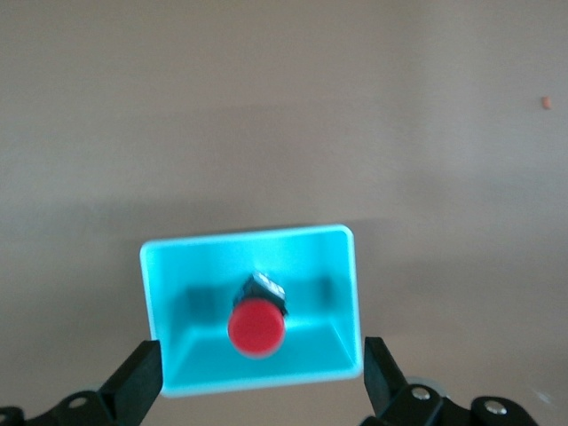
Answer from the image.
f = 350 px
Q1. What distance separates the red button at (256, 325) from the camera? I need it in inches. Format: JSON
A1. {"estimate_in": 9.3}

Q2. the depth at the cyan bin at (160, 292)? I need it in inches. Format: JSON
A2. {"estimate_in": 10.1}

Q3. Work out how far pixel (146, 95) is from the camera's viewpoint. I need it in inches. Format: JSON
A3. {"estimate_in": 11.5}

